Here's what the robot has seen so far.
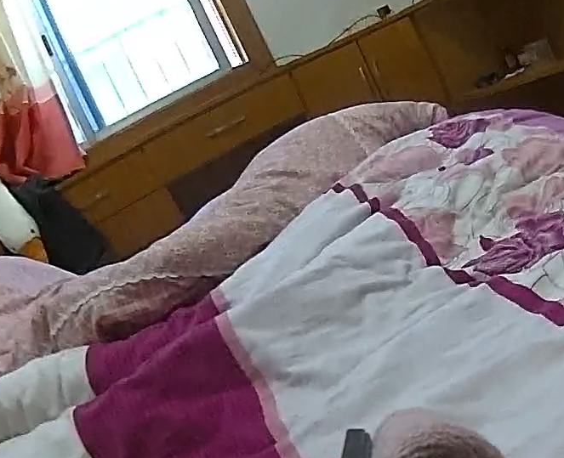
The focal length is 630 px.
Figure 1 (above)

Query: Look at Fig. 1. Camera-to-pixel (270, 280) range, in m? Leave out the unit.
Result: 0.64
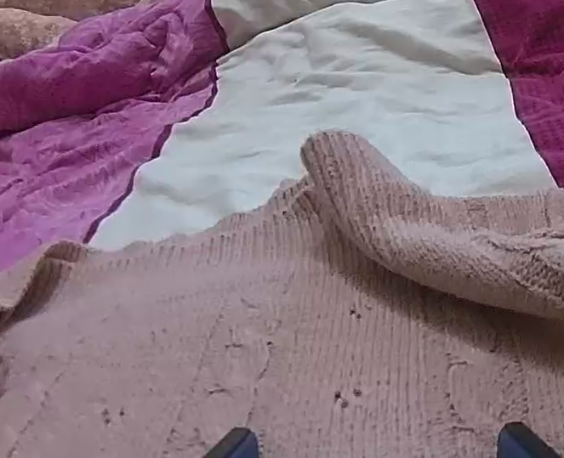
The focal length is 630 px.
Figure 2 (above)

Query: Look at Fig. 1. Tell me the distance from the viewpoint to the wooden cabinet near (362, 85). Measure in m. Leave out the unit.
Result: 2.35
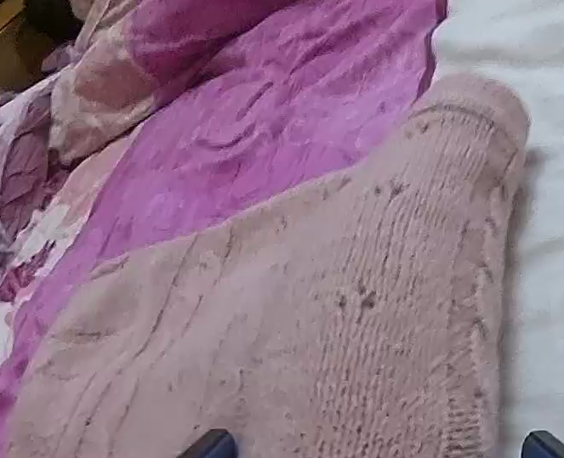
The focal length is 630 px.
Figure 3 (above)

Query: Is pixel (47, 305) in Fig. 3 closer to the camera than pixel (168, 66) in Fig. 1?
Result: Yes.
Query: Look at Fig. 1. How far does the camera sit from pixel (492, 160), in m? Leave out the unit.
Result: 0.70
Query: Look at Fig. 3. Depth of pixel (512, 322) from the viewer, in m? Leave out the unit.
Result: 0.19
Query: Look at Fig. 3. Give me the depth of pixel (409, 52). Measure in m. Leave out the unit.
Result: 0.39
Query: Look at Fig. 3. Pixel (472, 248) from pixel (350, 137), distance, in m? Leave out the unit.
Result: 0.21
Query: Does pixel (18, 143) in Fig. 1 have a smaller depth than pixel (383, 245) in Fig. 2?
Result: No.
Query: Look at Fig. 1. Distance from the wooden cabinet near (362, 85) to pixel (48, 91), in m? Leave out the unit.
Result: 1.29
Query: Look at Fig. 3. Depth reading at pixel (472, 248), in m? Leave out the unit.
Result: 0.16
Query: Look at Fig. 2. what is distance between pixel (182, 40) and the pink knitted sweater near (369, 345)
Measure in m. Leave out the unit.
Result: 0.57
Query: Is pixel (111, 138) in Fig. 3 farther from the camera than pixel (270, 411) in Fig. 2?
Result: Yes.
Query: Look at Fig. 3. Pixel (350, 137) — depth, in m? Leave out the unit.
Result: 0.36
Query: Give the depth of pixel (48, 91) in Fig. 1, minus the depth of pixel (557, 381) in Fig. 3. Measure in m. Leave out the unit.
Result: 2.33
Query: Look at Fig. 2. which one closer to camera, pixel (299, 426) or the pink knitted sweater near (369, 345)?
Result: pixel (299, 426)
